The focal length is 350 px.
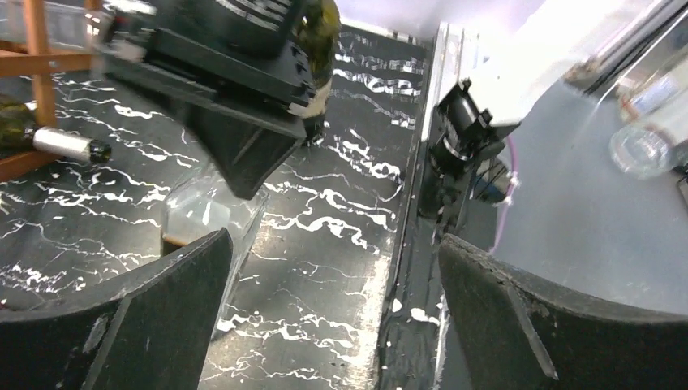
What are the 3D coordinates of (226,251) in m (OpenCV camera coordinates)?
(-0.046, 0.022, 0.147)

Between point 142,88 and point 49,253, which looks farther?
point 49,253

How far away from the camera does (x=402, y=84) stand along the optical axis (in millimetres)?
585

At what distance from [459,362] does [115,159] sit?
507 mm

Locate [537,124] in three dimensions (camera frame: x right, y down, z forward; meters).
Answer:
(0.339, -0.125, 0.590)

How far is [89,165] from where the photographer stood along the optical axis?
45.5 centimetres

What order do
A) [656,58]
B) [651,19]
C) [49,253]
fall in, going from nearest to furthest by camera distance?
[49,253], [651,19], [656,58]

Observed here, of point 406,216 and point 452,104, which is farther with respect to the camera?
point 406,216

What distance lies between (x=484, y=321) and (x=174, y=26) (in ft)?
0.535

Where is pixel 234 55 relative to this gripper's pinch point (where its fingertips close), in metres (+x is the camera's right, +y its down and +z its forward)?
(-0.044, -0.083, 0.010)

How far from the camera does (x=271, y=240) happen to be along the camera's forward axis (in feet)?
1.467

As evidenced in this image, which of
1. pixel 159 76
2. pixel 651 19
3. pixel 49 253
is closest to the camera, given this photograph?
pixel 159 76

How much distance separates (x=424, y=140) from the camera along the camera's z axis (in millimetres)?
538

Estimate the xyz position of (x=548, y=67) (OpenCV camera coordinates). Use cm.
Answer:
(19.8, -12.2, 32.5)

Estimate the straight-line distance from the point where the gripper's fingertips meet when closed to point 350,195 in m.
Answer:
0.340

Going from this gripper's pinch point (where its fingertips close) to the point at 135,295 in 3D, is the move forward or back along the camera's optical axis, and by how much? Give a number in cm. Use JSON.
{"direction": "back", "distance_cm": 6.7}

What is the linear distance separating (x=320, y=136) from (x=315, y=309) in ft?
0.807

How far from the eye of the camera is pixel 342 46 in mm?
600

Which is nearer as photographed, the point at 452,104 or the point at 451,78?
the point at 452,104

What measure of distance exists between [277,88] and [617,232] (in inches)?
22.98

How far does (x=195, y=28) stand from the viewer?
15.4 centimetres

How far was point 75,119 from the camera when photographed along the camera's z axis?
0.479m

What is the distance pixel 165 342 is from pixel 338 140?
0.446 meters

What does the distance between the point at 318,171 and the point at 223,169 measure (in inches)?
11.04

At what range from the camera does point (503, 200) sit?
0.518 metres

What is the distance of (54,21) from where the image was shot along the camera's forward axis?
44.3 cm

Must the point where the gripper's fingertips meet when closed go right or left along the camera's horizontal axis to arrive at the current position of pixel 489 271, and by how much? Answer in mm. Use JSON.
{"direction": "right", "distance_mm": 46}
